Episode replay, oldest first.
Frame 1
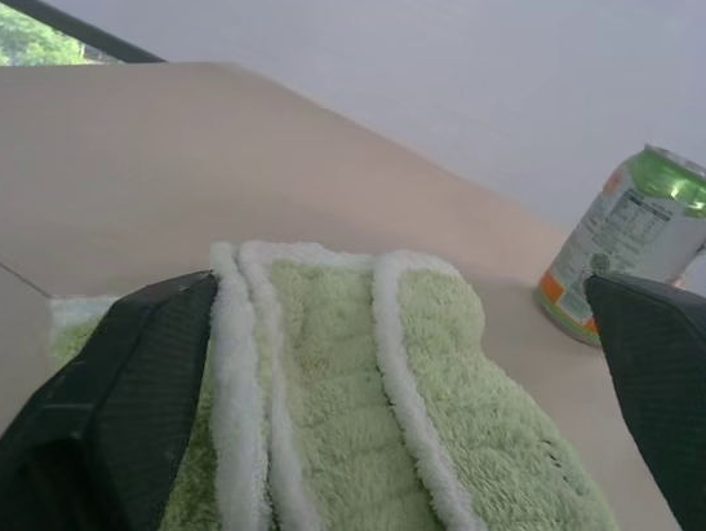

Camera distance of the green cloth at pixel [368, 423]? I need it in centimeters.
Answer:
11.1
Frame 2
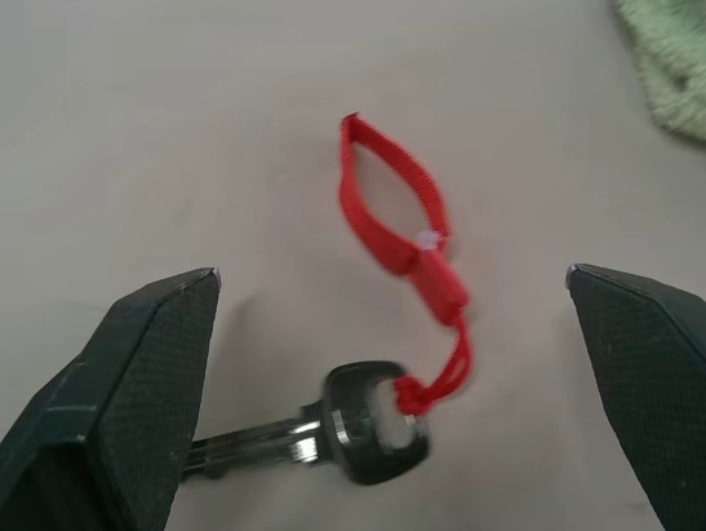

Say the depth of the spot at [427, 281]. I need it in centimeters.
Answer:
11.9
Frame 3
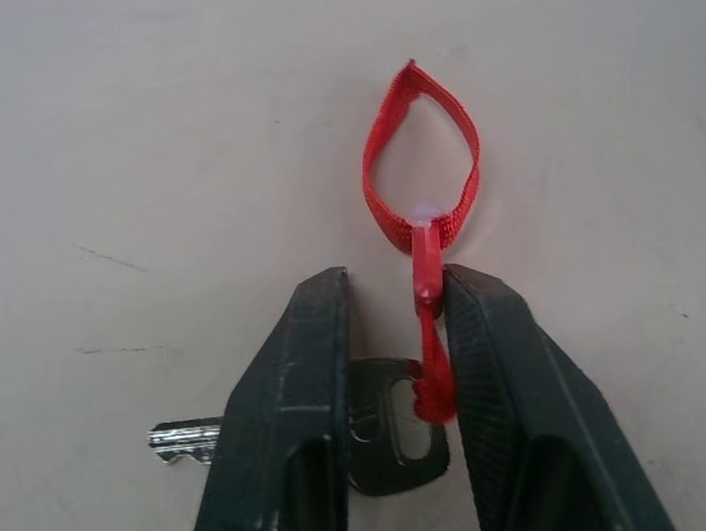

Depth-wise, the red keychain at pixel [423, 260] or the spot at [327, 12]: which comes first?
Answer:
red keychain at pixel [423, 260]
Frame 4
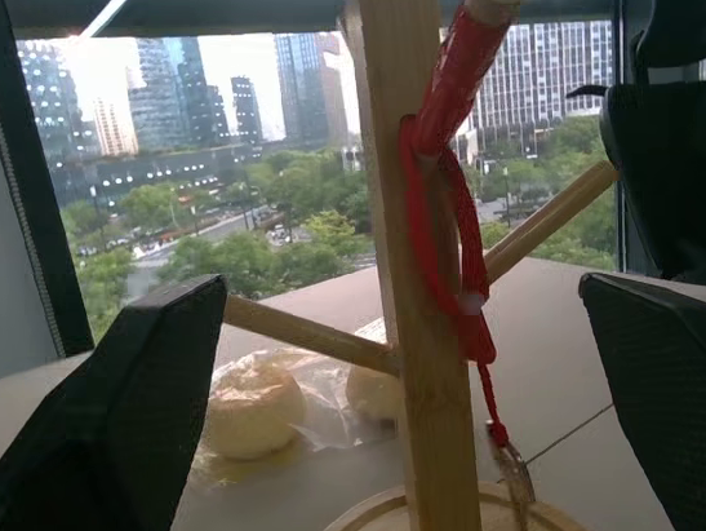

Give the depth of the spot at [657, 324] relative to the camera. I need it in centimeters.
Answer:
7.7
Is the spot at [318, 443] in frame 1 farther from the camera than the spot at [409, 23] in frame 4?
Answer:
no
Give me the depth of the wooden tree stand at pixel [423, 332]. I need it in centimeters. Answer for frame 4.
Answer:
15.2
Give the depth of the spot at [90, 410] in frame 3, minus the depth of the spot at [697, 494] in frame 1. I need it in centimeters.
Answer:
2.5
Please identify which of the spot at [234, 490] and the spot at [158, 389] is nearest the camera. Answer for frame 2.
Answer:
spot at [158, 389]
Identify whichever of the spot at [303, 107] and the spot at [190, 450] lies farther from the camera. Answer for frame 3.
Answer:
spot at [303, 107]
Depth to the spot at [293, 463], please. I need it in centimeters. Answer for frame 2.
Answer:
10.0
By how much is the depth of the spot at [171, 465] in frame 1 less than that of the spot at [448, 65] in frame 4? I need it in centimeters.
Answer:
2.8
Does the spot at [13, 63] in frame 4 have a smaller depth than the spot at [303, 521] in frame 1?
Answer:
no
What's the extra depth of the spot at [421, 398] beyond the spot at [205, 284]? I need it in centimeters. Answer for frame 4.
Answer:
6.6
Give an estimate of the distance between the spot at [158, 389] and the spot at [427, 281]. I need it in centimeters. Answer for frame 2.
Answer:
6.7
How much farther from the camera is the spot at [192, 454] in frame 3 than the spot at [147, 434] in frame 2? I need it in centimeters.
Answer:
2.3
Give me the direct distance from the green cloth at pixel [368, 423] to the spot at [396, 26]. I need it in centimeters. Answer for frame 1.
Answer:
57.3
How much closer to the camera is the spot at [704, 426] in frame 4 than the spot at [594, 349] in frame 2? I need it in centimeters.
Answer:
2.6
